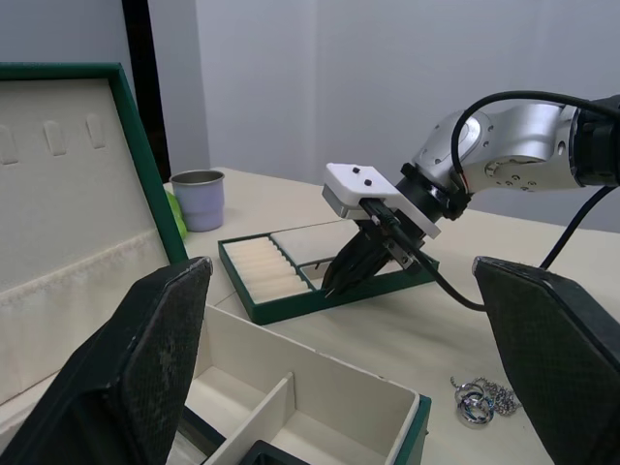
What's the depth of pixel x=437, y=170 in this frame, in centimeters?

That's 31.5 cm.

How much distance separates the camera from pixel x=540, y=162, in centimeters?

It's roughly 26.5 cm from the lens.

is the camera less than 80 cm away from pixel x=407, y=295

Yes

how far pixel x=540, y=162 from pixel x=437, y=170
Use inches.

Roughly 2.9 in.

